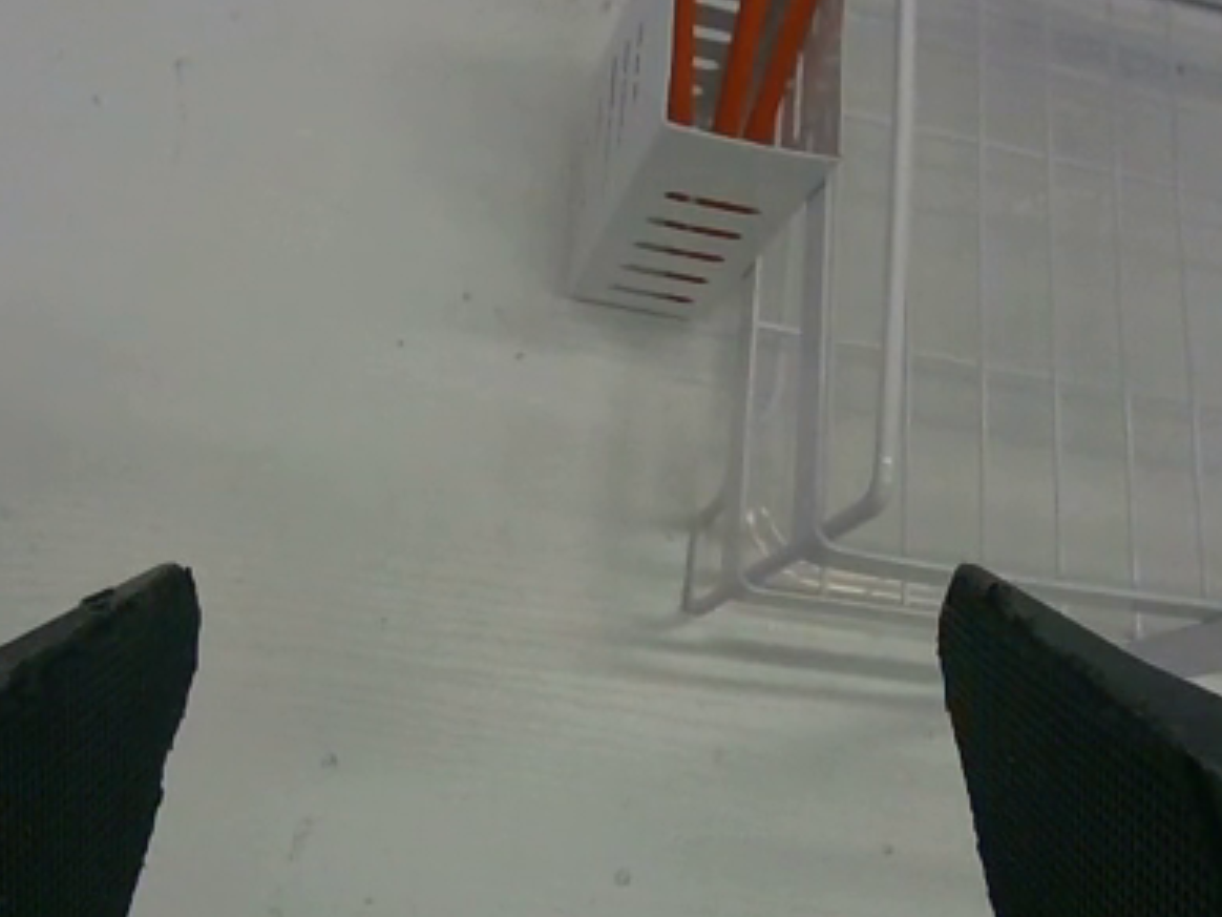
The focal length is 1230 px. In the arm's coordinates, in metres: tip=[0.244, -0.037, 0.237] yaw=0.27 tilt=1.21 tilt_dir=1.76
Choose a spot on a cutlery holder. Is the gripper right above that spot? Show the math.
Cutlery holder: pixel (697, 193)
Spot straight below the gripper: (409, 806)
Error right in the picture ≈ 0.062 m
Error up in the picture ≈ 0.156 m
Picture right, in the arm's axes = (cos(yaw), sin(yaw)) = (cos(0.27), sin(0.27)) = (0.964, 0.267)
Picture up, in the arm's axes = (-sin(yaw), cos(yaw)) = (-0.267, 0.964)
Move = error right × picture right + error up × picture up = 0.062 × (0.964, 0.267) + 0.156 × (-0.267, 0.964) = (0.018, 0.167) m
Target = tip + move = (0.244, -0.037) + (0.018, 0.167) = (0.262, 0.130) m
Distance to move = √(0.018² + 0.167²) = 0.168 m
Lined up (within 0.02 m)? 0.168 ≥ 0.02, so no
